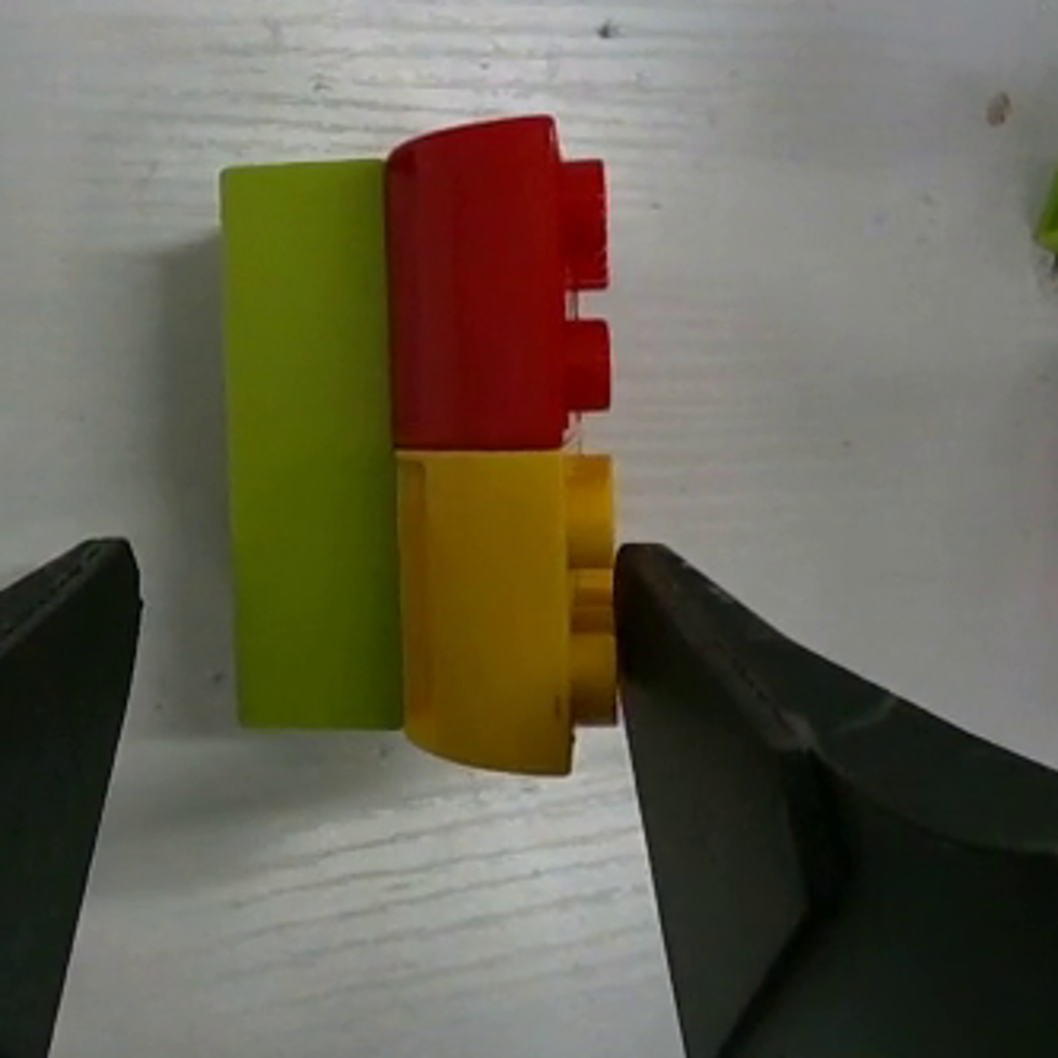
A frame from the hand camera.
### What length does the yellow block located at (506, 535) have?
3.3 centimetres

### The yellow block located at (506, 535): how wide?
2.2 centimetres

### Longest side of the tall green brick located at (300, 223) — how long?
6.2 centimetres

